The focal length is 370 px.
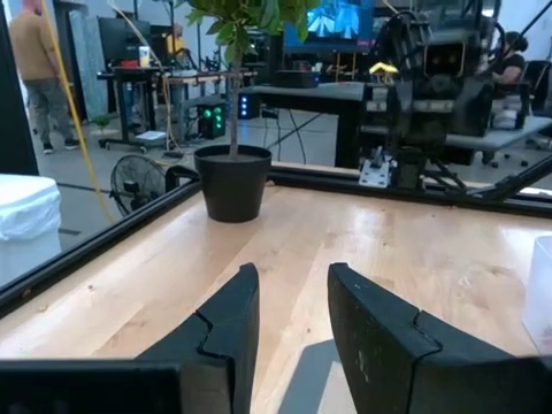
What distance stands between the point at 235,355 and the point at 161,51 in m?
4.396

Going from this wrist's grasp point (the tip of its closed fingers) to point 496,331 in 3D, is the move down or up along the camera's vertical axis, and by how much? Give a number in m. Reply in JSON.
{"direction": "down", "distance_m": 0.095}

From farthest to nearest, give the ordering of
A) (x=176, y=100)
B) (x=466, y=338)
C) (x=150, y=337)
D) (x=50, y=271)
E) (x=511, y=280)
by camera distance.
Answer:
(x=176, y=100) → (x=511, y=280) → (x=50, y=271) → (x=150, y=337) → (x=466, y=338)

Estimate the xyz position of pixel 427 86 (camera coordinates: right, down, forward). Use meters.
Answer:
(0.187, -0.149, 0.473)

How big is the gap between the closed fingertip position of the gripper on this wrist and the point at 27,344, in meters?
0.307

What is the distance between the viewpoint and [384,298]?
0.082 metres

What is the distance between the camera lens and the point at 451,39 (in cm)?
45.1

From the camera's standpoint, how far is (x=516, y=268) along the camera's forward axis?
1.525 ft

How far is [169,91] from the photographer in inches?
169.92

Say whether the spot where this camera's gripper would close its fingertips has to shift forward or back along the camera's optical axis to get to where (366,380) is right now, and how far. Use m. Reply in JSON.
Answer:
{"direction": "back", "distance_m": 0.031}

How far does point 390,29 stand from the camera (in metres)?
0.700

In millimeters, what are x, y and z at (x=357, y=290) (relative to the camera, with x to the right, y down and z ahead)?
(18, 19, 86)

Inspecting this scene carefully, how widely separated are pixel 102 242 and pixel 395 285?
358 mm

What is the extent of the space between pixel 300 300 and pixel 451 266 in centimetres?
20.6

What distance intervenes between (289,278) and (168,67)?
13.151ft

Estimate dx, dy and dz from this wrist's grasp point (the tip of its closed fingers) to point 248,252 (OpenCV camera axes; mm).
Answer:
(-39, 38, 366)

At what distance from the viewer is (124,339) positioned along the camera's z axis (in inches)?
12.46

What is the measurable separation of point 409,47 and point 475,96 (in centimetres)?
25.3

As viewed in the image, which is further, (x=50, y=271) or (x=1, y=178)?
(x=1, y=178)

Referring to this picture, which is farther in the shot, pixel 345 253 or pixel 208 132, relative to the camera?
pixel 208 132

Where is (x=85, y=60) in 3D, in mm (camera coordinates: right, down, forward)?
(-2170, -1671, 4117)

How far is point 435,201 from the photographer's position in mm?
662

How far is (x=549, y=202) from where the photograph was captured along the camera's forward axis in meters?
0.647

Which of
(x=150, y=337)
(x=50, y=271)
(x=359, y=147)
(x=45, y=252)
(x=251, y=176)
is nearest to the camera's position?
(x=150, y=337)

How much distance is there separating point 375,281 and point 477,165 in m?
0.632

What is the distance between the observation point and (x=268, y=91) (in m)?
1.249

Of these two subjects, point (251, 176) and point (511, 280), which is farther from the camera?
point (251, 176)
